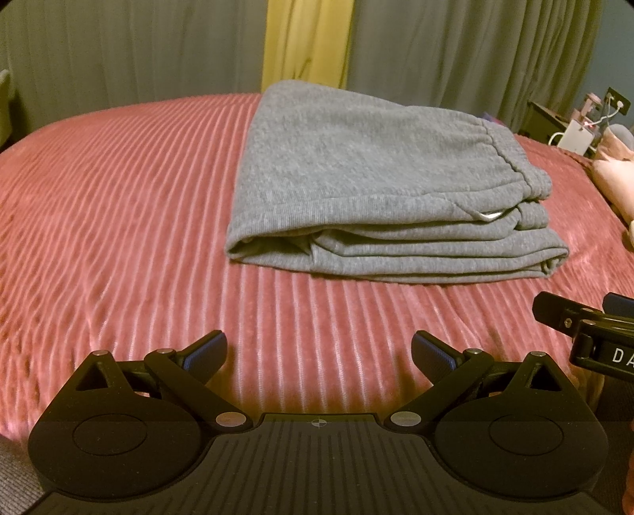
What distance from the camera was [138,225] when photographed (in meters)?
0.211

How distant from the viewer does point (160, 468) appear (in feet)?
0.136

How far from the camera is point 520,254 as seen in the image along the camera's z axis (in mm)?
219

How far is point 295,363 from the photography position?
162 millimetres

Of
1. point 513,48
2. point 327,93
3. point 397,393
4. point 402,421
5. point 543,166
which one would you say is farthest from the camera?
point 513,48

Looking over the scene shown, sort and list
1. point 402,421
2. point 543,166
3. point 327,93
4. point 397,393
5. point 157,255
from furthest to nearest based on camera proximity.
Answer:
point 543,166
point 327,93
point 157,255
point 397,393
point 402,421

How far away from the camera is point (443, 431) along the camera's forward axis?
5.5 centimetres

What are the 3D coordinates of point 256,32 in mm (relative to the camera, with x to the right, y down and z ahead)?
(-222, -790, 774)

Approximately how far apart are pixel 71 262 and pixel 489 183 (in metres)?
0.356

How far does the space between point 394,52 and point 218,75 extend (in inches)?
25.51

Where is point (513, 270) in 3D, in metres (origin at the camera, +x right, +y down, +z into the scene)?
(0.171, 0.006, 0.227)

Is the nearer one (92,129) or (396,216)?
(396,216)

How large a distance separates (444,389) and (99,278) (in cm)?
22.4

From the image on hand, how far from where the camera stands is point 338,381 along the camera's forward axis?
6.24 inches

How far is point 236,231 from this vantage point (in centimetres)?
17.8

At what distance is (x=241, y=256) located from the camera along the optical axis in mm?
197

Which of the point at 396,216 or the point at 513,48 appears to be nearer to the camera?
the point at 396,216

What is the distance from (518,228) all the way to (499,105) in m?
1.215

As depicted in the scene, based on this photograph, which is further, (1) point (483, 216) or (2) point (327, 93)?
(2) point (327, 93)

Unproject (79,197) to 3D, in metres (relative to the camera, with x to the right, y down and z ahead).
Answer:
(-0.251, -0.068, 0.227)

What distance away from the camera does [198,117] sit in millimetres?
349

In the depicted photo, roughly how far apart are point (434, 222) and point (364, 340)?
0.095 m

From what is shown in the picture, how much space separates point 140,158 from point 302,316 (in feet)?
0.842
